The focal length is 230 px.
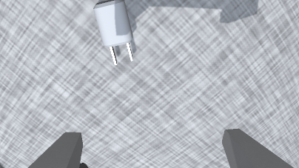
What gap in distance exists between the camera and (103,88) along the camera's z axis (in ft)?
0.64

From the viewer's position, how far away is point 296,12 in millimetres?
175

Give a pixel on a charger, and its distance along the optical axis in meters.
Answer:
(114,24), 0.153 meters

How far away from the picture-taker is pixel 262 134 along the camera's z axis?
239 millimetres

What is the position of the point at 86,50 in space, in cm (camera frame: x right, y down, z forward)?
(-5.0, -2.7, 17.9)

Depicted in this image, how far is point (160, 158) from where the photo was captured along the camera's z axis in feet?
0.79

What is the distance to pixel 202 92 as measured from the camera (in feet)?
0.68

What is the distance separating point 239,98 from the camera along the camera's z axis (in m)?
0.21

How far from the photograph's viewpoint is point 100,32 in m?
0.16

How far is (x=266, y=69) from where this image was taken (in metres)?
0.20

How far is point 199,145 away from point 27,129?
0.590 ft

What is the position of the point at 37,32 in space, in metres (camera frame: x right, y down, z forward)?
(-0.090, -0.041, 0.168)
